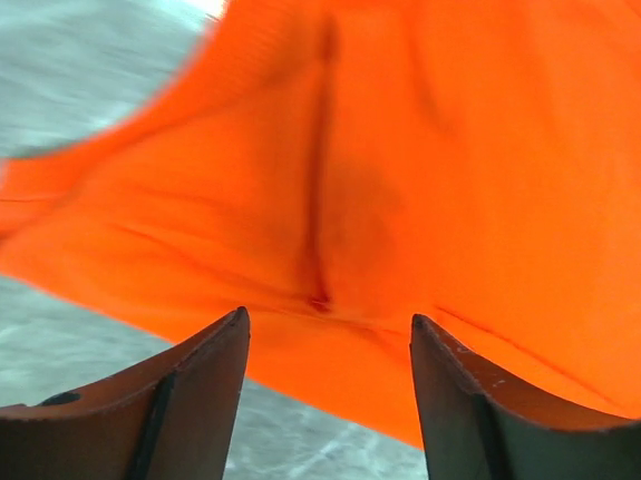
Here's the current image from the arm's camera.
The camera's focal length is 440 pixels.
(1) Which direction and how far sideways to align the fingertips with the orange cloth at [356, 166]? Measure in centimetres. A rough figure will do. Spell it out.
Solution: right one centimetre
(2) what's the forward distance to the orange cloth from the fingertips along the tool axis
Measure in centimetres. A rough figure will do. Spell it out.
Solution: ten centimetres
